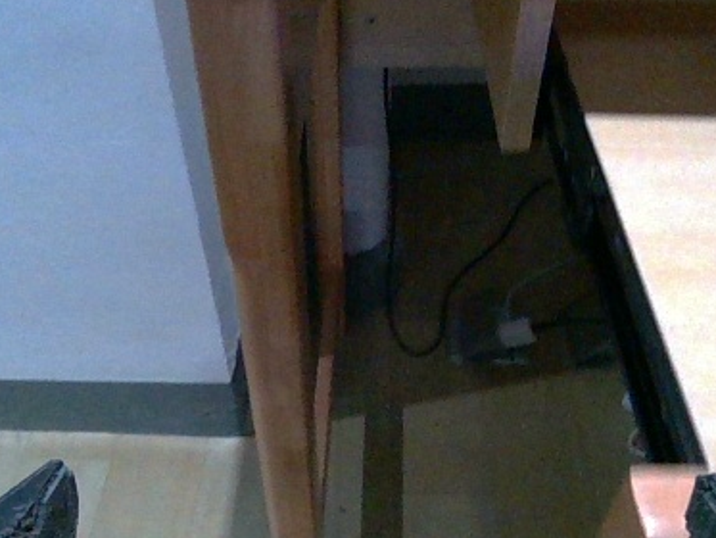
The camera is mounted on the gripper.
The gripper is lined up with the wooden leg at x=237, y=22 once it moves 4.0cm to the left and 2.5cm up.
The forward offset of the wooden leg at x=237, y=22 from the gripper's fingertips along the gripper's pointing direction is 25.0cm.
